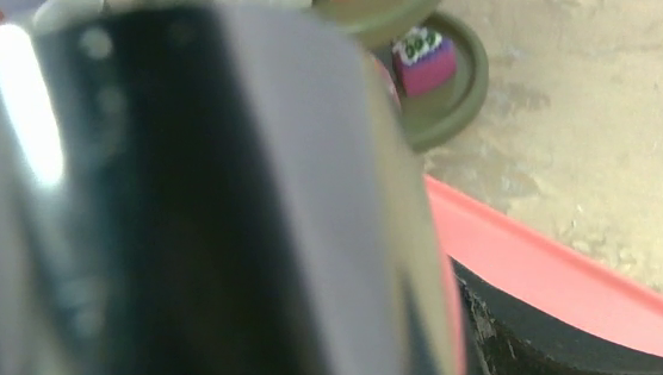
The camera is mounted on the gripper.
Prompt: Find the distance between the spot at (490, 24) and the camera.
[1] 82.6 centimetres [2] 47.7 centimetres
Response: 2

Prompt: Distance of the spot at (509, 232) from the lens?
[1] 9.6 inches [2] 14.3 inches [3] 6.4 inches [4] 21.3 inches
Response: 2

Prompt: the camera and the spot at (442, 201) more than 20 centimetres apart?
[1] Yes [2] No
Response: 1

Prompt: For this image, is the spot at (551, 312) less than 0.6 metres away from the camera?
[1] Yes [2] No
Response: 1

